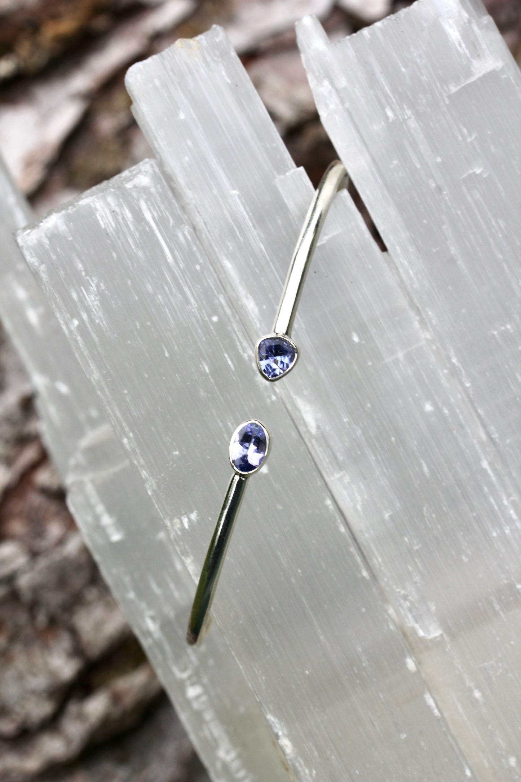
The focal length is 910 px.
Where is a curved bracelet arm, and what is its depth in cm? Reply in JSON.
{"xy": [243, 467], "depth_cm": 10.7}
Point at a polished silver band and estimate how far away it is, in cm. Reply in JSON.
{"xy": [253, 430], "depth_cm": 11.0}
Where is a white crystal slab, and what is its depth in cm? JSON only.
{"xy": [288, 504], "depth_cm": 11.5}
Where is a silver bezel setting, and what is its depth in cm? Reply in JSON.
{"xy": [266, 447], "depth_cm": 10.8}
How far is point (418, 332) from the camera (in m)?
0.117
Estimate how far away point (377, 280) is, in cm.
11.7
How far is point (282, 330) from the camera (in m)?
0.107
